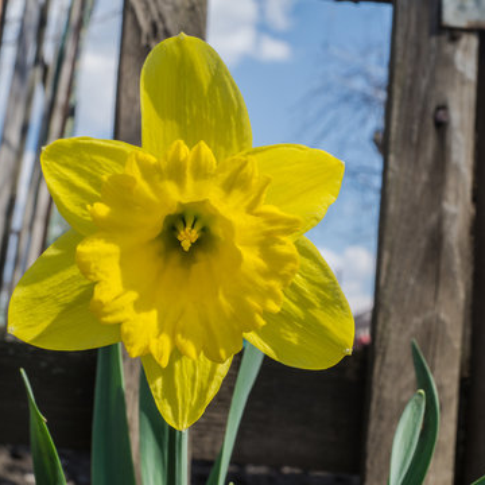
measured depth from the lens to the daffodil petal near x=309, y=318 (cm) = 23.4
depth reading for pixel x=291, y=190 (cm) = 23.5
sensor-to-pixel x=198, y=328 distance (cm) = 22.8
